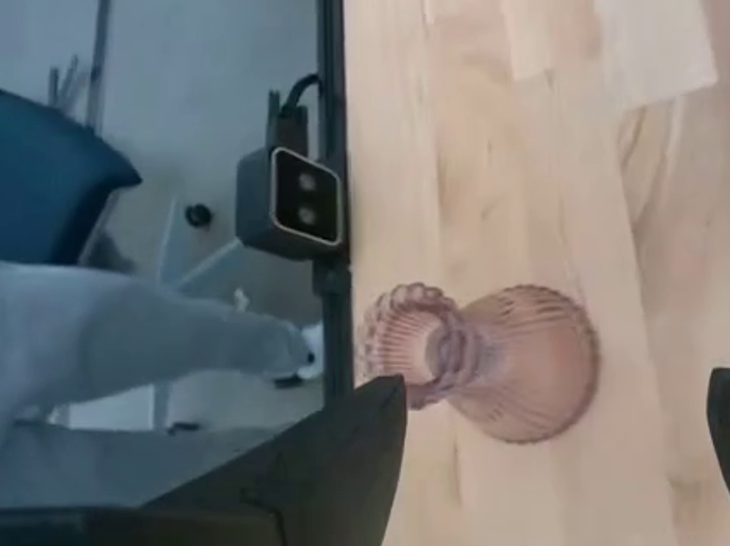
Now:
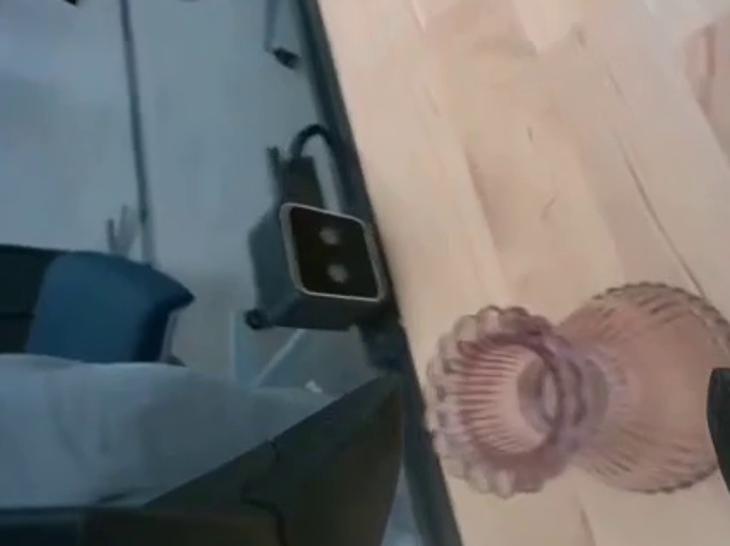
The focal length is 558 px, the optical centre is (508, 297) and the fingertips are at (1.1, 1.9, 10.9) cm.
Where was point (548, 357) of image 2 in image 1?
[448, 326]
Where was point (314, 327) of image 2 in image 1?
[273, 252]
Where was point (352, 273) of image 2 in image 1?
[319, 217]
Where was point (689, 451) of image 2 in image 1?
[543, 416]
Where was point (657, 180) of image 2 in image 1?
[574, 213]
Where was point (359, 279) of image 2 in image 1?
[323, 224]
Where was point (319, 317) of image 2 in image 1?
[281, 246]
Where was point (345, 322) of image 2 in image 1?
[302, 255]
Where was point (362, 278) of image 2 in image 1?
[326, 223]
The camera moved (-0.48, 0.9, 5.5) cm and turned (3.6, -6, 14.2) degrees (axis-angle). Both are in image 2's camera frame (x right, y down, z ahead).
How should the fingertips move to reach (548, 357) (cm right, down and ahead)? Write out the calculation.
Same point in image 1: (448, 326)
Lens distortion: small
Corrected for the turn = (448, 326) rotated by (-3.6, 6, -14.2) degrees = (519, 367)
Parallax in x = 519 - 548 = -29 px
Pixels from centre = 519 - 508 = 11 px
Depth = (focal length · move right - pixels from centre · move ahead) / parallax = (558 · (-0.48) - 11 · 5.5) / (-29) = (-267.84 - 60.5) / (-29) = -328.34 / (-29) = 11.3 cm
Right of the camera = (x - centre x) · depth / focal length = (548 - 508) · 11.3 / 558 = 0.8 cm
Down from the camera = (y - centre y) · depth / focal length = (357 - 297) · 11.3 / 558 = 1.2 cm
From the fingertips = (right, down, depth) - fingertips = (0.8, 1.2, 11.3) - (1.1, 1.9, 10.9) = (-0.3, -0.7, 0.4) cm
Would closing now pinch that exact spot? maybe
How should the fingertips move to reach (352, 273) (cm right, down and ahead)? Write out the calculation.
Same point in image 1: (319, 217)
Lens distortion: small
Corrected for the turn = (319, 217) rotated by (-3.6, 6, -14.2) degrees = (373, 294)
Parallax in x = 373 - 352 = 21 px
Pixels from centre = 373 - 508 = -135 px
Depth = (focal length · move right - pixels from centre · move ahead) / parallax = (558 · (-0.48) - (-135) · 5.5) / 21 = (-267.84 - (-742.5)) / 21 = 474.66 / 21 = 22.6 cm
Right of the camera = (x - centre x) · depth / focal length = (352 - 508) · 22.6 / 558 = -6.3 cm
Down from the camera = (y - centre y) · depth / focal length = (273 - 297) · 22.6 / 558 = -1.0 cm
From the fingertips = (right, down, depth) - fingertips = (-6.3, -1.0, 22.6) - (1.1, 1.9, 10.9) = (-7.4, -2.9, 11.7) cm
Would closing now pinch that exact spot? no
